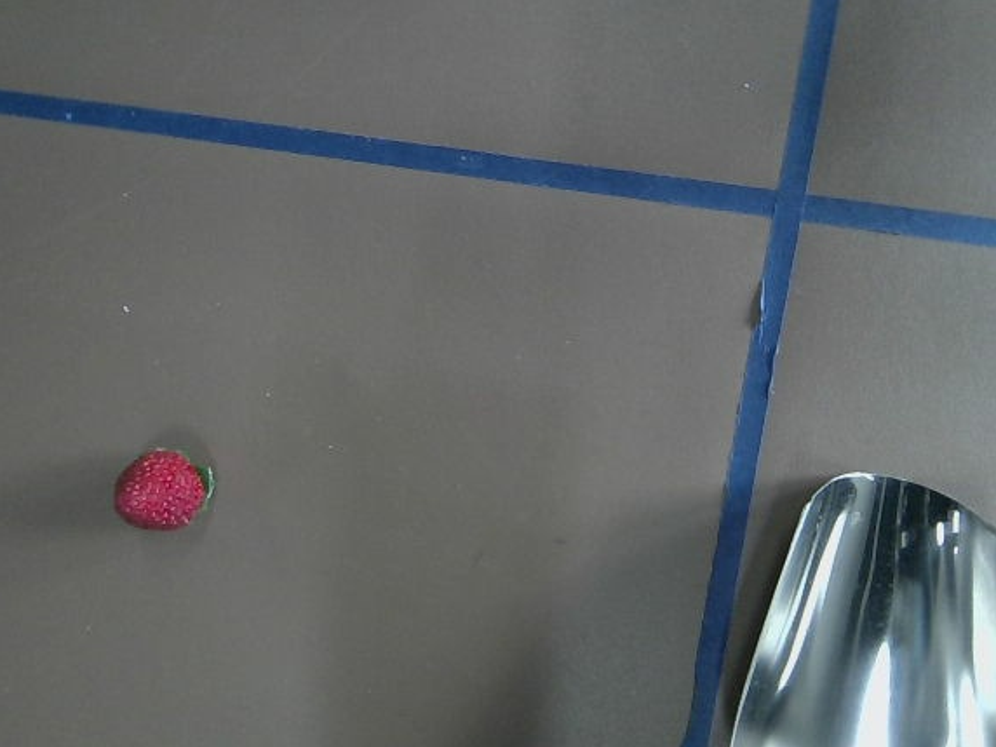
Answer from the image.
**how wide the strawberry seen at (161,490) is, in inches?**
Something like 1.3in.

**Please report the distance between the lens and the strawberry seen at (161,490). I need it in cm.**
Maybe 30.1cm.

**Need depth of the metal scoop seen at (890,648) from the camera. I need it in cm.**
Approximately 27.8cm.

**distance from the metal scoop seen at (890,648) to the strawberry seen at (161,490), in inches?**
It comes to 10.5in.

